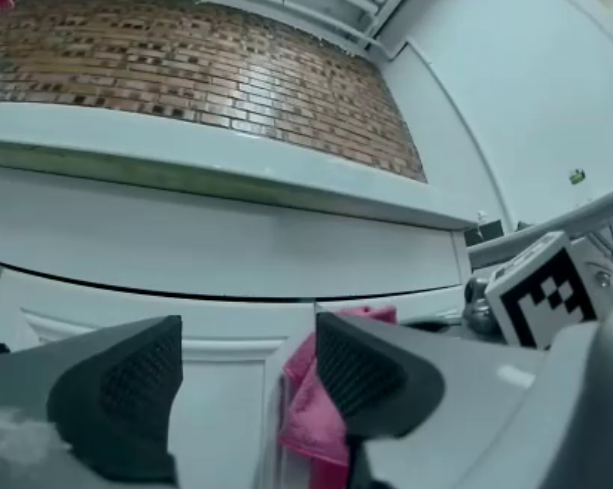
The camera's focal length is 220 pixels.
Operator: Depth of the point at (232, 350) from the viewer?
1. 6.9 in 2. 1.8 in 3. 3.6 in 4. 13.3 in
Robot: 1
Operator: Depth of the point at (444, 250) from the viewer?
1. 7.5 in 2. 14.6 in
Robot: 2
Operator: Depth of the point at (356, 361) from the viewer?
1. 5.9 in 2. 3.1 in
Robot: 2
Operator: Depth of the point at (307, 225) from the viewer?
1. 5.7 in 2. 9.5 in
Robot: 2
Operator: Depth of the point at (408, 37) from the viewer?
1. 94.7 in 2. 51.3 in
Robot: 2
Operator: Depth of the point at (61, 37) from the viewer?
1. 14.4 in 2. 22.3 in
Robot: 1
